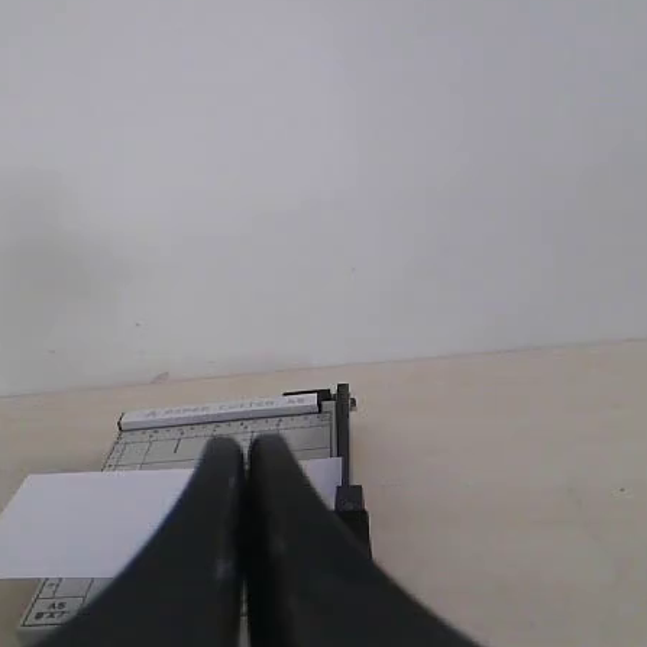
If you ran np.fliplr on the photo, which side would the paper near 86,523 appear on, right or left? right
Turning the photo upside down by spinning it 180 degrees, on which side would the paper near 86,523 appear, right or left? right
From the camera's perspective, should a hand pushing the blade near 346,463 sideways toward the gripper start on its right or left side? right
